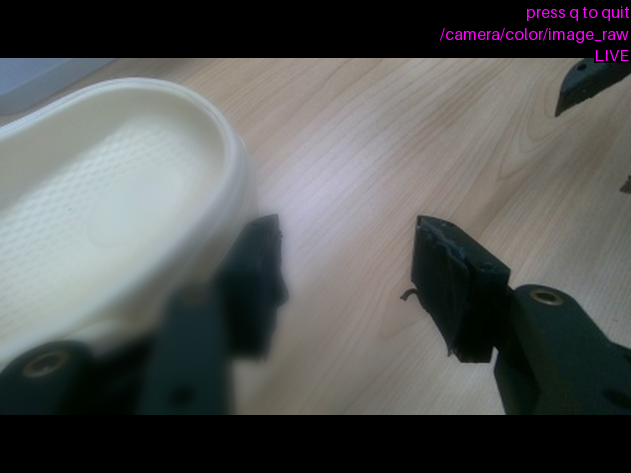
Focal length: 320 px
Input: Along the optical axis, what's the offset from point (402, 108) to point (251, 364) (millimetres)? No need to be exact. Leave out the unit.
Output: -69
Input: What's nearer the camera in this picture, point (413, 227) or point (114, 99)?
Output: point (114, 99)
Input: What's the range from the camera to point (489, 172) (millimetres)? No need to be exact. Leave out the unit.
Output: 202
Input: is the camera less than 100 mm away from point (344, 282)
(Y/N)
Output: N.
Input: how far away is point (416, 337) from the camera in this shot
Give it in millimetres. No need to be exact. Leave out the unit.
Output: 158
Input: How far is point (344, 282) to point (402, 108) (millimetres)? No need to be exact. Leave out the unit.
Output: 125
